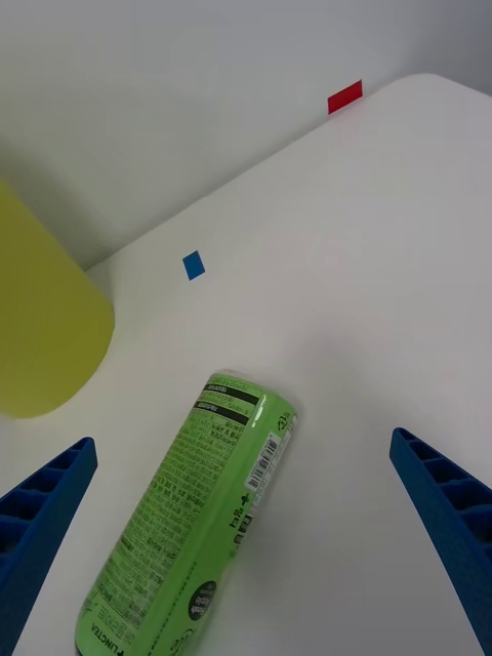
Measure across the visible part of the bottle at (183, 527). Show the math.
Actual size ~ 6.2 cm
Edges: (137, 504), (235, 553)
Apparent size = sqrt((235 - 137)**2 + (553 - 504)**2) = 110 px
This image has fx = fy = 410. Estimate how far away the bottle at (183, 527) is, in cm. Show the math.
Depth = focal length * actual size / apparent size = 410 * 6.2 / 110 = 23.1 cm
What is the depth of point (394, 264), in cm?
32.3
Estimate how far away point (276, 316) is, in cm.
34.3
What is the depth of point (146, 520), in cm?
21.7
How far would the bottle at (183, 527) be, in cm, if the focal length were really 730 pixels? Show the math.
Depth = focal length * actual size / apparent size = 730 * 6.2 / 110 = 41.1 cm
